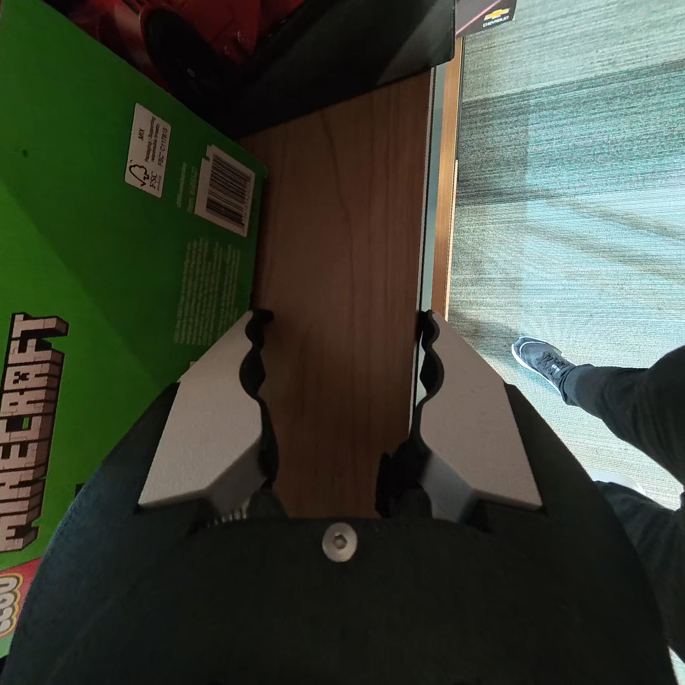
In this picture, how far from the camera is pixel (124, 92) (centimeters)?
9.5
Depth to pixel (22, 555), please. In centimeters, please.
8.5
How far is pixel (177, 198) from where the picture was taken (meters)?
0.113
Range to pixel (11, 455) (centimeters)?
8.2
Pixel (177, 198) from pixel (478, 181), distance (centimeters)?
141.6
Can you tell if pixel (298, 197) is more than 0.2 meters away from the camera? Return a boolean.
False
